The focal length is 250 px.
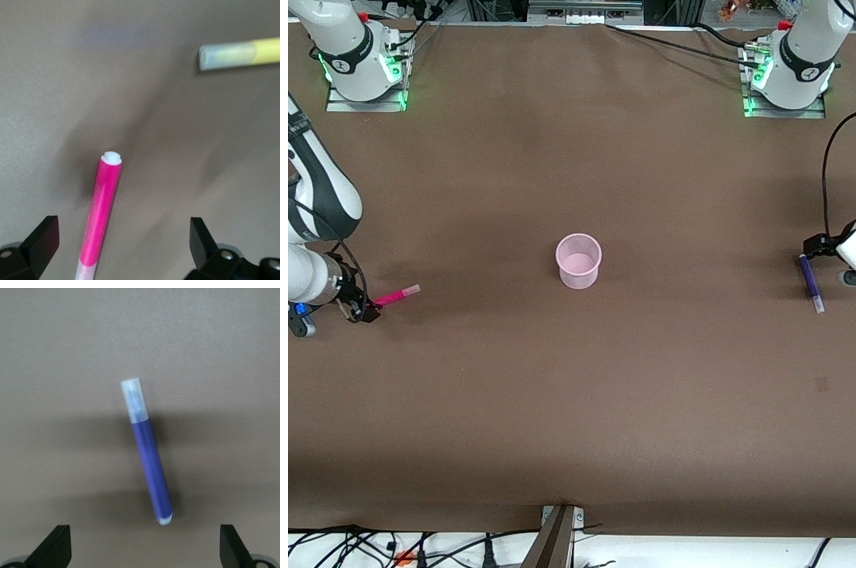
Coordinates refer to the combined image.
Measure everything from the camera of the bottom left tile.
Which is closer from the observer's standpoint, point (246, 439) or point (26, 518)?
point (246, 439)

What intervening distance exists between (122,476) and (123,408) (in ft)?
0.201

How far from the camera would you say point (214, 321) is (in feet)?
0.642

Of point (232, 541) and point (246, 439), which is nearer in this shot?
point (232, 541)

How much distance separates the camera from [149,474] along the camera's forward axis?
0.222 m

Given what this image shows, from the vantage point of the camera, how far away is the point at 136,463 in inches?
8.92

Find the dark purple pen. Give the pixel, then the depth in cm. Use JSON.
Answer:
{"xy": [150, 465], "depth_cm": 22.0}

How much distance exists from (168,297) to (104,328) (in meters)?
0.055

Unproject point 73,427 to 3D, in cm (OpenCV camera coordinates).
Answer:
(-5.7, 0.0, 22.3)

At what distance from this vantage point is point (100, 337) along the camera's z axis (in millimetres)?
205

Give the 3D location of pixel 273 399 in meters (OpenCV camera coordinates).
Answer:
(0.113, -0.024, 0.205)

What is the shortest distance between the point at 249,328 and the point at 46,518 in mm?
245

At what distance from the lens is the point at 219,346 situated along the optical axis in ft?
0.655

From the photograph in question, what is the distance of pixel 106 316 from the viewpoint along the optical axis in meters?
0.202

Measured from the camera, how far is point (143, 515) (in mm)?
237

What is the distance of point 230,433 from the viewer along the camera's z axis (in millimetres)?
214

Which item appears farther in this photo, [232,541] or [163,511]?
[163,511]

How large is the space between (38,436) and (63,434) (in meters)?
0.022
